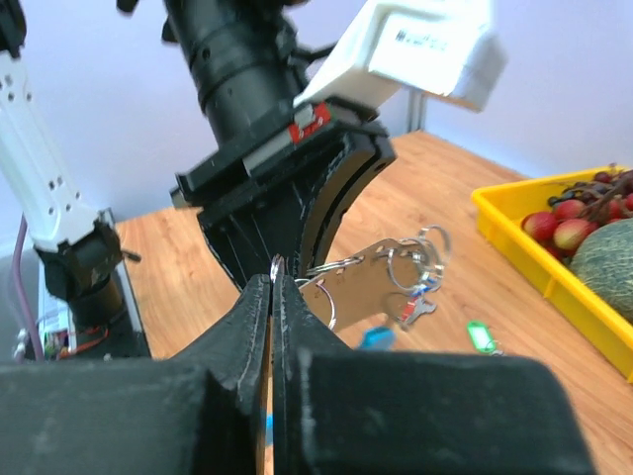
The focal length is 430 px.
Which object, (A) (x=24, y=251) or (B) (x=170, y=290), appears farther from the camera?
(A) (x=24, y=251)

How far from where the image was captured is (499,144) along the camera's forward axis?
0.87 m

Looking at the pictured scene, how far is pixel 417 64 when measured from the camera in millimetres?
155

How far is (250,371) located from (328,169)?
0.12 m

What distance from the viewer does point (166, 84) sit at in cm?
72.5

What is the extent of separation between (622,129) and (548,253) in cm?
29.2

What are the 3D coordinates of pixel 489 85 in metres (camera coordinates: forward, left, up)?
(0.167, -0.065, 0.057)

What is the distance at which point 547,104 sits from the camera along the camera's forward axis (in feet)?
2.49

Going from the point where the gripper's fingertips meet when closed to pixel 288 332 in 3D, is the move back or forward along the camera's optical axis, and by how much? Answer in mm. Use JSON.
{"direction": "back", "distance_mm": 55}

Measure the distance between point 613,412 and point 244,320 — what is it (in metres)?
0.47

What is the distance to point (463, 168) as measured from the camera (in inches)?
33.46

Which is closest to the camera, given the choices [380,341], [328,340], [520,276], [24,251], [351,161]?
[328,340]

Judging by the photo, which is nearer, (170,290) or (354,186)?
(354,186)

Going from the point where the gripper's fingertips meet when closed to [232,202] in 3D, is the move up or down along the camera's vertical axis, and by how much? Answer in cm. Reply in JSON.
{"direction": "up", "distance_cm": 3.5}

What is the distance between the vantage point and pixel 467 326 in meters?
0.53

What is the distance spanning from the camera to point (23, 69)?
374 millimetres

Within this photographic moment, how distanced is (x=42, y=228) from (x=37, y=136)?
9.7cm

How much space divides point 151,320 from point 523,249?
49.4cm

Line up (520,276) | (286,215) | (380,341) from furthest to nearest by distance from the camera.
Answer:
1. (520,276)
2. (380,341)
3. (286,215)

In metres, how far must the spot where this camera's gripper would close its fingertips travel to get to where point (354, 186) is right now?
0.09

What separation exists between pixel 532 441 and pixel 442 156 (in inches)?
36.06

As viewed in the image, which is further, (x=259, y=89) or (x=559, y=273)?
(x=559, y=273)

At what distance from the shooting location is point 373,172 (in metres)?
0.21

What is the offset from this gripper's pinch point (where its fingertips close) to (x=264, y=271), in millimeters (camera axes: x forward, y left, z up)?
(72, 5, -1)

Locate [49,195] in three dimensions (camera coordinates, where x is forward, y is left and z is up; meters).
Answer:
(0.412, 0.277, 0.044)

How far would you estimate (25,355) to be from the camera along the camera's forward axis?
0.50m

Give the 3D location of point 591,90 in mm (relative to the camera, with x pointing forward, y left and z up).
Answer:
(695, -421, 226)
